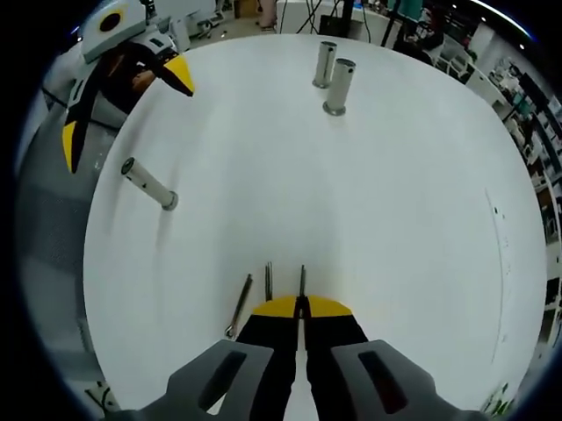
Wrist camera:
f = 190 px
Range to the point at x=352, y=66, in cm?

12.3cm

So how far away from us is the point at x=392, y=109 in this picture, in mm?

193mm

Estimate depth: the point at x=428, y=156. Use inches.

6.7in

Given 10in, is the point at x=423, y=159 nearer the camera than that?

yes

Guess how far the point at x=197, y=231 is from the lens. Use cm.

13.4cm

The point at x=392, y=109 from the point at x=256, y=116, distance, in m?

0.175m

